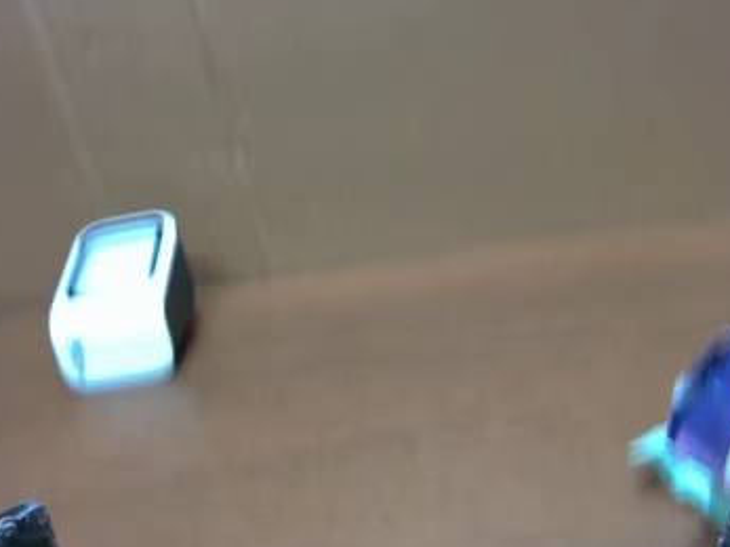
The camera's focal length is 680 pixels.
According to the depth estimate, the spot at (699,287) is 48.5 cm from the camera.
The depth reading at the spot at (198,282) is 67.2 cm.
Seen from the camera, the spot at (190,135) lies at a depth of 61.1 cm.
